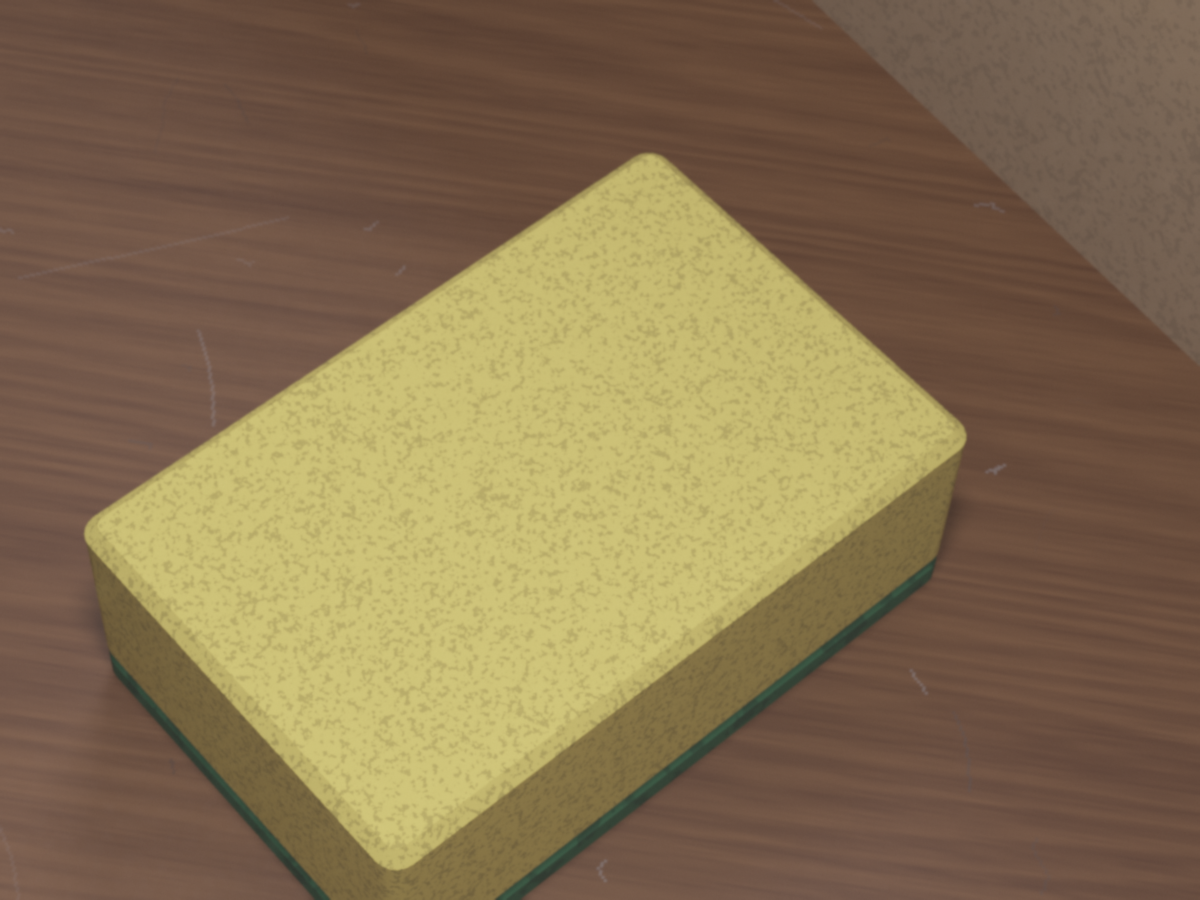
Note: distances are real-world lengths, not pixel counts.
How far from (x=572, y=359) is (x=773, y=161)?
89 millimetres

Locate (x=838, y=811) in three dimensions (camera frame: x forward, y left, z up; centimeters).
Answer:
(44.0, -3.5, -5.3)

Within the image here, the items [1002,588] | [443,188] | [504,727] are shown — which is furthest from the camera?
[443,188]

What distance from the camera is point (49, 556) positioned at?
1.509 feet

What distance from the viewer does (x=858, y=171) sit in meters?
0.51

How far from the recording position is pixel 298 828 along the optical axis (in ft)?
1.36

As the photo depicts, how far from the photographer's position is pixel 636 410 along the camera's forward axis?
0.43 metres

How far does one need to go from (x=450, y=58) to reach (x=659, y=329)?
0.10 meters

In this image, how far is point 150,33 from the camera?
0.52 metres

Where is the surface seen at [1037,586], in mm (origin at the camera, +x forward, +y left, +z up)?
(463, -68, -21)

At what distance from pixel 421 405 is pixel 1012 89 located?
0.12 m

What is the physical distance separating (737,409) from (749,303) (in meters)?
0.02

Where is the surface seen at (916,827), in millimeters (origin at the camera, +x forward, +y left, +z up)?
(439, -47, -56)

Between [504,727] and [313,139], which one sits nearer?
[504,727]

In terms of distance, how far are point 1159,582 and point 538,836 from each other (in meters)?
0.11

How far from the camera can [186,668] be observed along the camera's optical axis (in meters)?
0.41

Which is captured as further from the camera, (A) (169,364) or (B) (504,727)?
(A) (169,364)

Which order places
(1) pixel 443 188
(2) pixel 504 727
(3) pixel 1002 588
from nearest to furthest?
(2) pixel 504 727 < (3) pixel 1002 588 < (1) pixel 443 188

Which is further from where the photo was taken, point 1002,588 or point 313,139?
point 313,139

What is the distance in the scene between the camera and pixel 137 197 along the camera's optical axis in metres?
0.50

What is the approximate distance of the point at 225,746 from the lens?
1.376 ft

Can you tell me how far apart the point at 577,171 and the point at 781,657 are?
0.354 feet

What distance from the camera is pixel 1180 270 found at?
1.568ft
